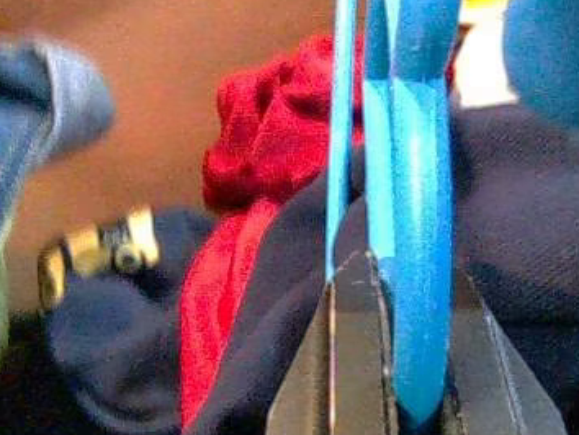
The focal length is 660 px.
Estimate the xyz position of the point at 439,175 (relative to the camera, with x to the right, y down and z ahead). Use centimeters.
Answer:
(1.5, -0.4, 6.4)

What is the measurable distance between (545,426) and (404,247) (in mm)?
25

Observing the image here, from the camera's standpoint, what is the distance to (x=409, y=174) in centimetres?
6.4

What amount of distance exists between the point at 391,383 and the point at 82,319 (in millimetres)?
213

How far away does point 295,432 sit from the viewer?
0.068 meters

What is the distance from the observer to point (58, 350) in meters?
0.259

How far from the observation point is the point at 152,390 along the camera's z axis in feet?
0.801

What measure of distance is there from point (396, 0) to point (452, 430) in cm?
4.4

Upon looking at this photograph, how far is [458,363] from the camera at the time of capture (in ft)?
0.244

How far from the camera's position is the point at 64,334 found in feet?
0.860

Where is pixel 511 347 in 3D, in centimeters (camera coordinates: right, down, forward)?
(2.5, 1.5, 7.4)

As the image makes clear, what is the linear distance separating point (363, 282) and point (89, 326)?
0.202 meters

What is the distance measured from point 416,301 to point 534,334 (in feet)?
0.189

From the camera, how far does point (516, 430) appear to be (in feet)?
0.224

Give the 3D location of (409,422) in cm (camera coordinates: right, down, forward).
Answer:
(1.3, 2.2, 7.1)

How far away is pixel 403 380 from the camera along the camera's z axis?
0.072 metres

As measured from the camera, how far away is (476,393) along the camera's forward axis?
72 mm

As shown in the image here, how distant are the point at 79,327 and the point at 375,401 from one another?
213 millimetres
